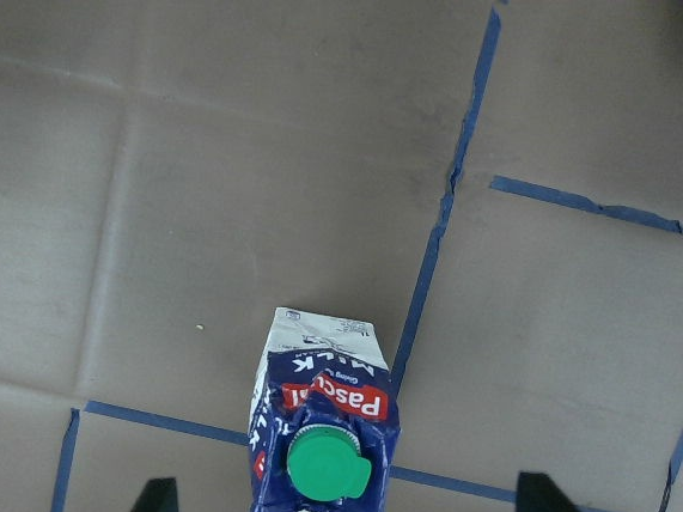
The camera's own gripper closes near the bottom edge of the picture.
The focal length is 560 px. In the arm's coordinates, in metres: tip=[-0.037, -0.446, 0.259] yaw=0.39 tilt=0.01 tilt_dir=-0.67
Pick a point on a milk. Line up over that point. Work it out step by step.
Milk: pixel (318, 468)
Where the gripper would land: (327, 384)
Error right in the picture ≈ -0.006 m
Error up in the picture ≈ -0.028 m
Picture right, in the arm's axes = (cos(yaw), sin(yaw)) = (cos(0.39), sin(0.39)) = (0.925, 0.380)
Picture up, in the arm's axes = (-sin(yaw), cos(yaw)) = (-0.380, 0.925)
Move = error right × picture right + error up × picture up = -0.006 × (0.925, 0.380) + (-0.028) × (-0.380, 0.925) = (0.005, -0.028) m
Goal = tip + move = (-0.037, -0.446) + (0.005, -0.028) = (-0.032, -0.474) m
Distance to move = √(0.005² + (-0.028)²) = 0.028 m
Lined up before the move (within 0.02 m)? 0.028 ≥ 0.02, so no
